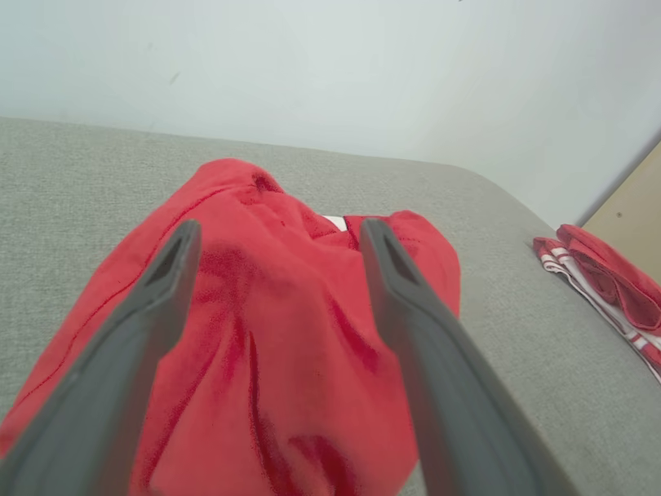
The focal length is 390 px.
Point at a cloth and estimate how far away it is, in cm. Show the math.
Pixel: (631, 301)
Edges: (612, 324), (655, 282)
Apparent size = √((655 - 612)² + (324 - 282)²) = 60 px
Physical size ≈ 5.1 cm
Depth = focal length × physical size / apparent size = 390 × 5.1 / 60 = 33.1 cm
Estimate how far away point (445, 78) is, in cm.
65.2
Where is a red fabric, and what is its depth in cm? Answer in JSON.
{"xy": [279, 422], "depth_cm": 10.8}
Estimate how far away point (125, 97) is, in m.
0.484
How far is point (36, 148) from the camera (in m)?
0.282
